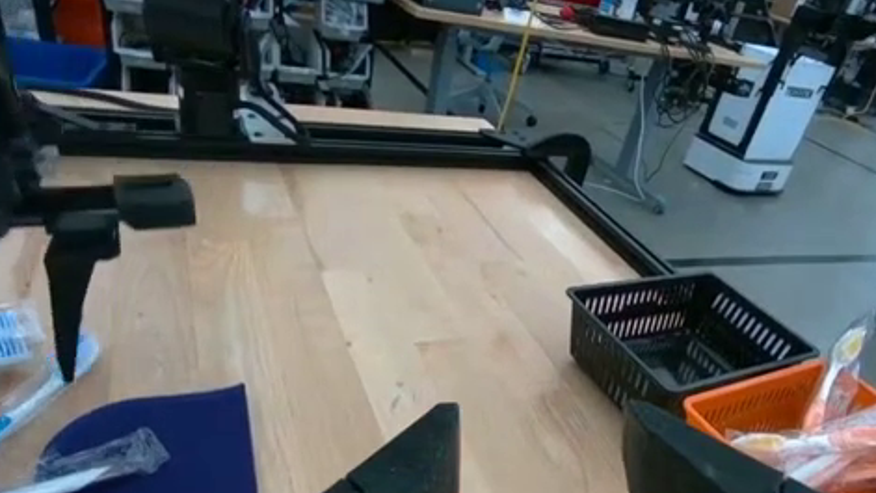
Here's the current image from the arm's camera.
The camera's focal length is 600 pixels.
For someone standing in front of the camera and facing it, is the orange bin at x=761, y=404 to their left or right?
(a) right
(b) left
b
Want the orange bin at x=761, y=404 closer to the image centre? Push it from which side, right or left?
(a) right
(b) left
a
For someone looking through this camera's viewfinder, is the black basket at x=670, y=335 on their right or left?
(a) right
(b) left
a
